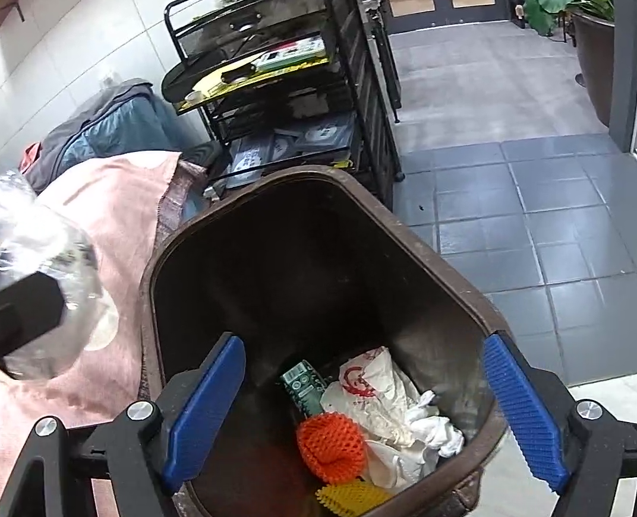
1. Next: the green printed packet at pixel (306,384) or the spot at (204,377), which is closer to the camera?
The spot at (204,377).
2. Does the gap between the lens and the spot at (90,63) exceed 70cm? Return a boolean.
True
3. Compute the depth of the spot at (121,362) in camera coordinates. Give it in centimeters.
23.6cm.
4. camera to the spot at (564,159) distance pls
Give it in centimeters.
115.8cm.
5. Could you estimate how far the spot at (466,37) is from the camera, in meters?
2.845m.
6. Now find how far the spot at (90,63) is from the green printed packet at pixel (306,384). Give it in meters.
1.585m.
